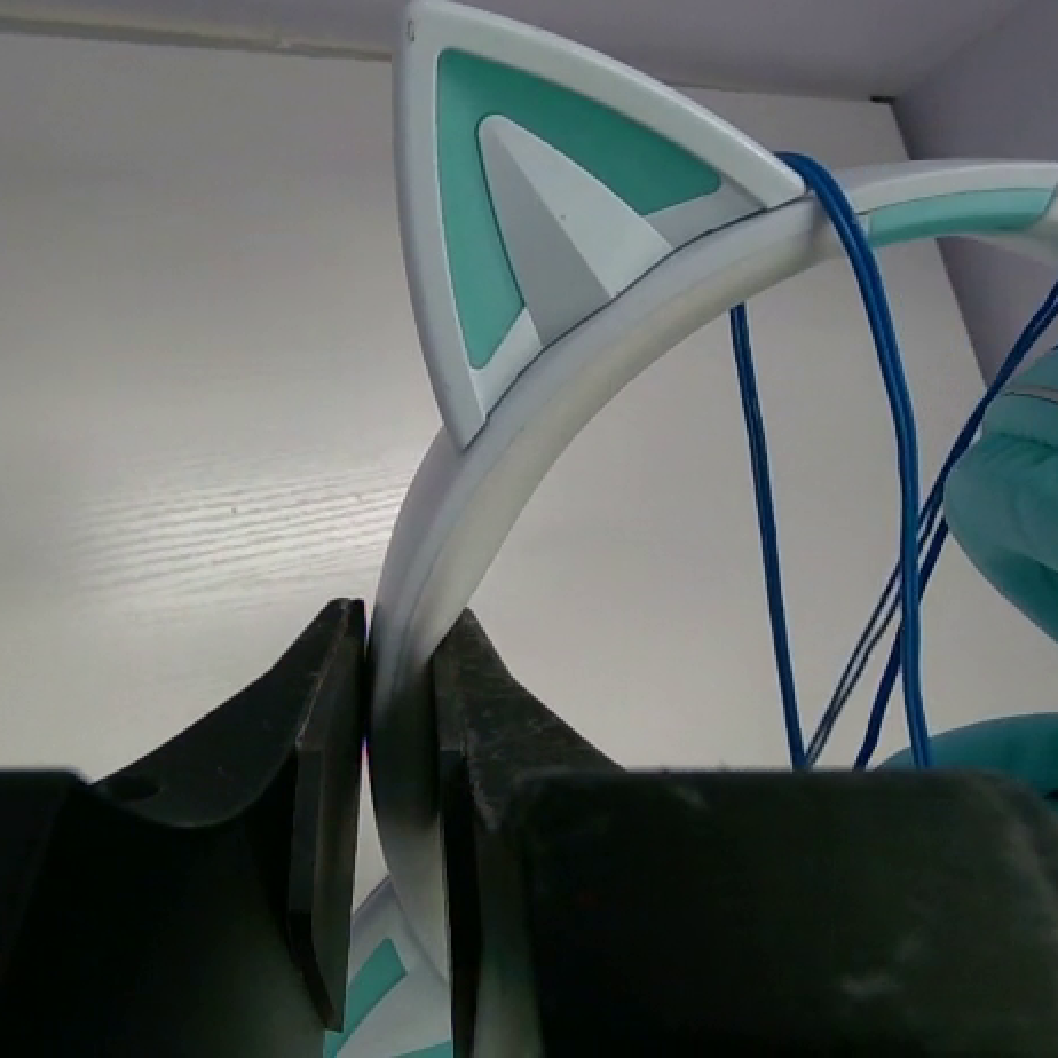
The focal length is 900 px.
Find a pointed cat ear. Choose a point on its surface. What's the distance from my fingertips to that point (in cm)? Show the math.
Where the fingertips would meet: at (399, 619), depth ≈ 14.9 cm
Pointed cat ear: at (557, 170), depth ≈ 10.7 cm
Ahead = object depth − fingertip depth = 10.7 − 14.9 = -4.2 cm
Right of the fingertips ≈ 2.1 cm
Down from the fingertips ≈ -5.8 cm
Straight-line distance = √(ahead² + right² + down²) = √((-4.2)² + 2.1² + (-5.8)²) = 7.5 cm
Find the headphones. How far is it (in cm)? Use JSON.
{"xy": [589, 216], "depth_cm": 10.9}
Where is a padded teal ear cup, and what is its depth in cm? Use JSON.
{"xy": [1052, 502], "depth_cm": 13.3}
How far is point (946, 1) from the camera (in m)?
0.651
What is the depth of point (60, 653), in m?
0.410
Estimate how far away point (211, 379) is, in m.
0.469
